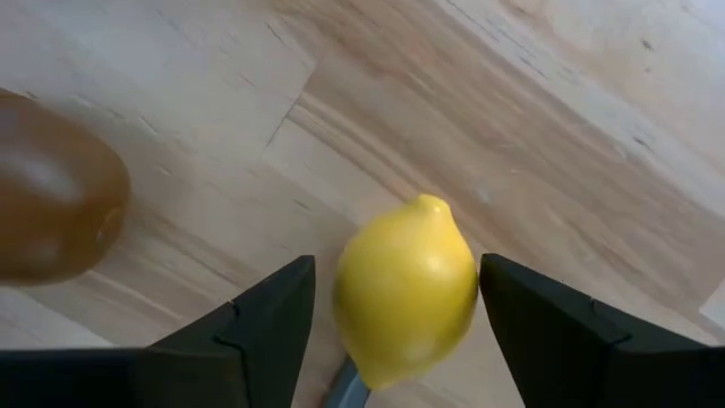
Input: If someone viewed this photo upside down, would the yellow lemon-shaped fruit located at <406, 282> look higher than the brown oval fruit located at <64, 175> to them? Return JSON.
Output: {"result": "yes"}
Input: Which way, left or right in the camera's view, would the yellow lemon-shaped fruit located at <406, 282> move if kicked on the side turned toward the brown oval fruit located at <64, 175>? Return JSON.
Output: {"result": "right"}
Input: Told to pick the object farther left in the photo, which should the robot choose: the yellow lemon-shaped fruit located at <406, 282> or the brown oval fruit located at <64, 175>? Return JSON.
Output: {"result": "the brown oval fruit"}
